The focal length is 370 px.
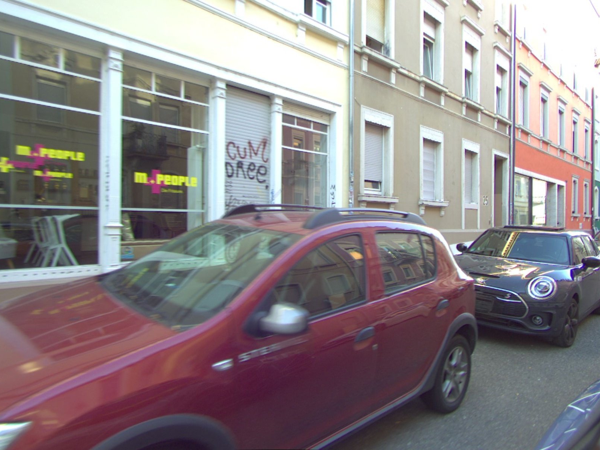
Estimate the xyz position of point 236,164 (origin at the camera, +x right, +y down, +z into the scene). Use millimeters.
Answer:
(-1117, -1022, 6440)

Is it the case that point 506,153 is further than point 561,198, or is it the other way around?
point 561,198

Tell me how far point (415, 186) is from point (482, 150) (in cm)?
437

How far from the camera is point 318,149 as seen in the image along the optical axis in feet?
27.7

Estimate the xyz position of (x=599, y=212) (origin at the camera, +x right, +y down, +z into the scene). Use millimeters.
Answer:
(19052, -779, 24759)

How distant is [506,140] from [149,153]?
43.2 feet

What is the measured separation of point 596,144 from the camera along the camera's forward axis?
24.5 metres

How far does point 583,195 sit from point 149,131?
24159 millimetres

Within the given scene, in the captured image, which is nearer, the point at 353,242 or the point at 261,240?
the point at 261,240

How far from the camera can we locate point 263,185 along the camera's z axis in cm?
688

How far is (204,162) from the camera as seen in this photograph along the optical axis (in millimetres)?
6374

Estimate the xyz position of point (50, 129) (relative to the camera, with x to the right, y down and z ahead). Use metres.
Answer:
(-5.85, -2.15, 8.43)

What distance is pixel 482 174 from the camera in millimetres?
12885

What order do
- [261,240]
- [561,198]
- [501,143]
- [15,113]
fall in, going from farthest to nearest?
[561,198]
[501,143]
[15,113]
[261,240]

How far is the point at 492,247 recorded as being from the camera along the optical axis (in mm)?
7097

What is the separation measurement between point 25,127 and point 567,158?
2350cm

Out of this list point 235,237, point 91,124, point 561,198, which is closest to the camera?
point 235,237

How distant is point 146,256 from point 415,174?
8.61 metres

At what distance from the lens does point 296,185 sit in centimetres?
907

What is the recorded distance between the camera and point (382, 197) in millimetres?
8841

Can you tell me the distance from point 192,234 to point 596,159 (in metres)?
29.1

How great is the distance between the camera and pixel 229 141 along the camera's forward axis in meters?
6.38

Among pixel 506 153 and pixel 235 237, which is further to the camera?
pixel 506 153
